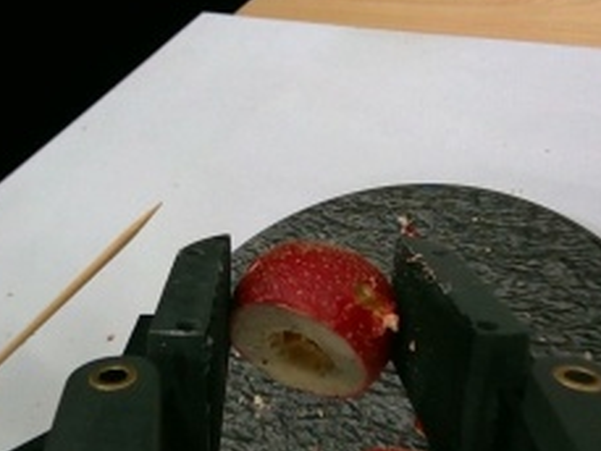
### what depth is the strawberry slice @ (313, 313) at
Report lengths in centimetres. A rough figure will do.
8cm.

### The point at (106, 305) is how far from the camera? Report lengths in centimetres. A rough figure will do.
33cm.

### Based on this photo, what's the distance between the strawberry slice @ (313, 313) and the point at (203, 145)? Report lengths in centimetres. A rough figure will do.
34cm.

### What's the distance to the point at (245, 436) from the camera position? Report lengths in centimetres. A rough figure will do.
23cm.

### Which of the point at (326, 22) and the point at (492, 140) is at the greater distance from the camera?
The point at (326, 22).

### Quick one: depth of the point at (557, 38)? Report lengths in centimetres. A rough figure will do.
37cm.

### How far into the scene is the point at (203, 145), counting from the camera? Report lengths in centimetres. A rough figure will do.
41cm.

